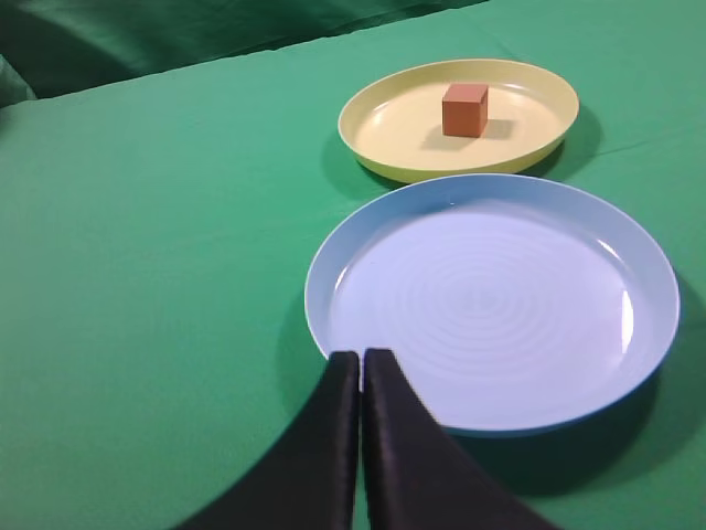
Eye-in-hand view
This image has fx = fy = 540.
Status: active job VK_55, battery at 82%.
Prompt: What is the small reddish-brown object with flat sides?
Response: It is a small block.

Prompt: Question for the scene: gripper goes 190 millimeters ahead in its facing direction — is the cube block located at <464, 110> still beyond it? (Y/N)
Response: Y.

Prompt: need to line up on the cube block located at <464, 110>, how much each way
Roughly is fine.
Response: Go 87 millimeters right and 19 millimeters up.

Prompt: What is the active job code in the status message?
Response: The active job code is VK_55.

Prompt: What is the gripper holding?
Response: Nothing

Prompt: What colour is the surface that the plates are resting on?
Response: Green

